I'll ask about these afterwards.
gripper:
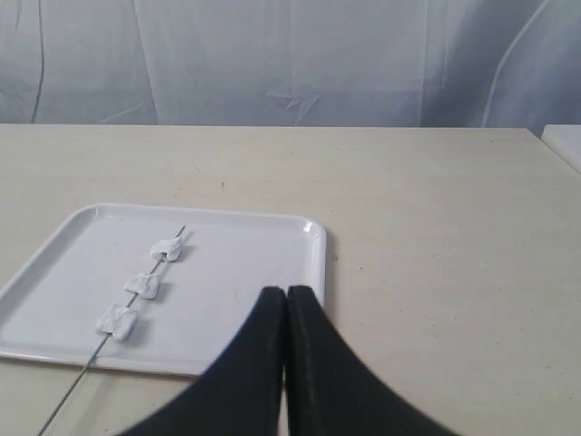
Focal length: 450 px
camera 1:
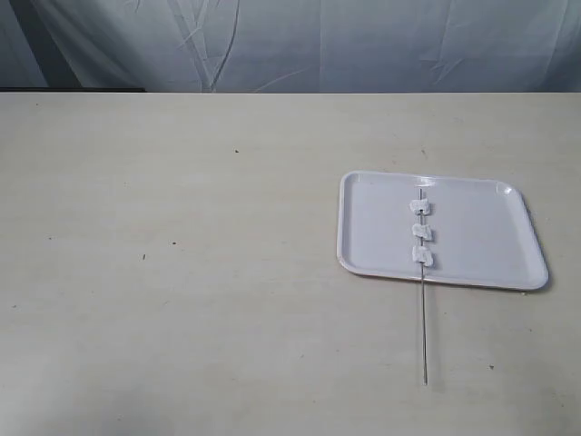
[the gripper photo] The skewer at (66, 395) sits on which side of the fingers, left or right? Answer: left
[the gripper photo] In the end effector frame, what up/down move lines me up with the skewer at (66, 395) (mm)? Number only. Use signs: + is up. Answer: -154
